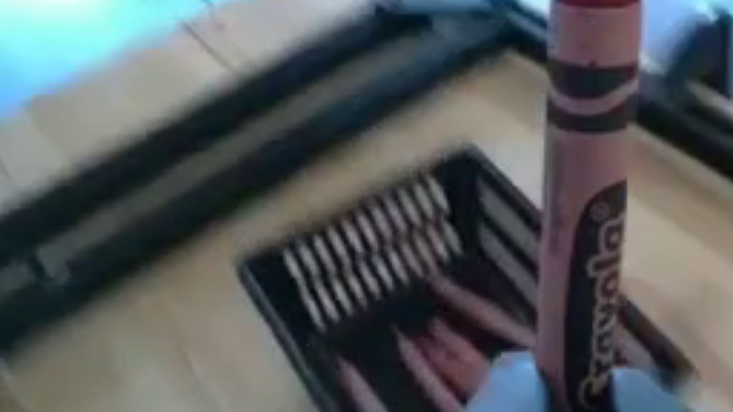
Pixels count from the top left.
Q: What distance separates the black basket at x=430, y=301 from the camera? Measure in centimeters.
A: Roughly 40.5 cm.
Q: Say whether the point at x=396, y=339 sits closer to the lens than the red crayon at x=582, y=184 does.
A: No.
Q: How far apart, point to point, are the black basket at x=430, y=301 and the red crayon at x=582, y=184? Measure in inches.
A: Roughly 12.7 in.
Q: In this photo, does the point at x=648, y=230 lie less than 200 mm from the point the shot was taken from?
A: No.
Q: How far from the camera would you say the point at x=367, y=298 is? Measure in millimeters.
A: Roughly 409 mm.
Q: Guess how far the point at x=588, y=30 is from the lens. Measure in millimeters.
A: Roughly 80 mm.
